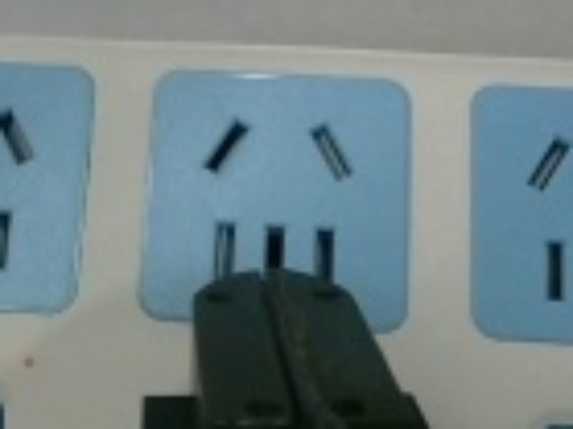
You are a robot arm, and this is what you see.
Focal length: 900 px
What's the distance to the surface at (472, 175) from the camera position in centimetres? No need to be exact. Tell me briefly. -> Approximately 12 centimetres.
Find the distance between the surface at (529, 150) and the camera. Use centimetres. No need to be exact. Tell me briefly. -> Maybe 12 centimetres.
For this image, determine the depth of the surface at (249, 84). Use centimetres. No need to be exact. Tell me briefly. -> Roughly 12 centimetres from the viewpoint.
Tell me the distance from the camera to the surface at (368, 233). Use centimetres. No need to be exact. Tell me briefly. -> 12 centimetres from the camera.
